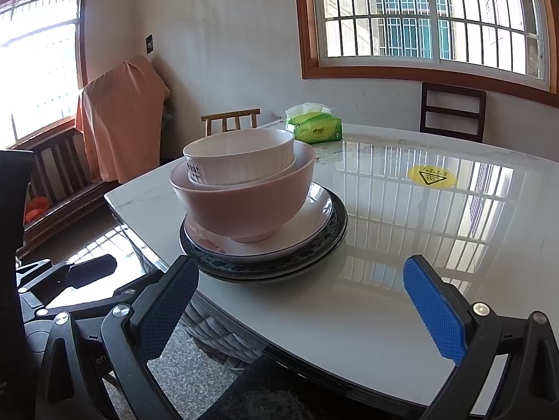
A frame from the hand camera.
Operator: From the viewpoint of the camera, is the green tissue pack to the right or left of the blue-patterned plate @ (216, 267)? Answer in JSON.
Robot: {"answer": "right"}
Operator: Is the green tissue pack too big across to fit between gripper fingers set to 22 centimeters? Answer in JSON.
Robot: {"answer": false}
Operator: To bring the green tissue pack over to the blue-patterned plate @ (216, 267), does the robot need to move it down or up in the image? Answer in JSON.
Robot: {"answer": "down"}
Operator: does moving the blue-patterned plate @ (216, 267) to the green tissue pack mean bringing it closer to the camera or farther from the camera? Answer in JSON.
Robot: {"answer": "farther"}
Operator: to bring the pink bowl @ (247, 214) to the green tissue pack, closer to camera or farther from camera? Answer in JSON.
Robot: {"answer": "farther"}
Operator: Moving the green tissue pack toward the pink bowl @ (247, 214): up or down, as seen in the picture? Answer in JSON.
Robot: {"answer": "down"}
